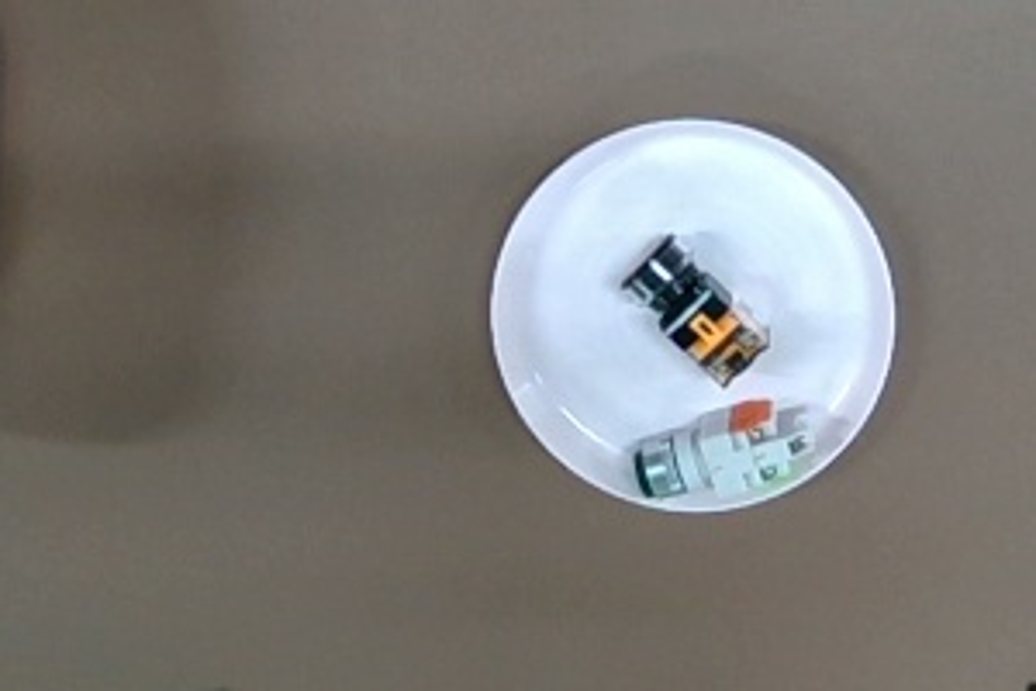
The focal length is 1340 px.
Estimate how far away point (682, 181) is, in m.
0.615
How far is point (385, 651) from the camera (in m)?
0.673
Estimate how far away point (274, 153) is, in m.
0.630
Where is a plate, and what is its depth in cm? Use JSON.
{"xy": [557, 260], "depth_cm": 62.5}
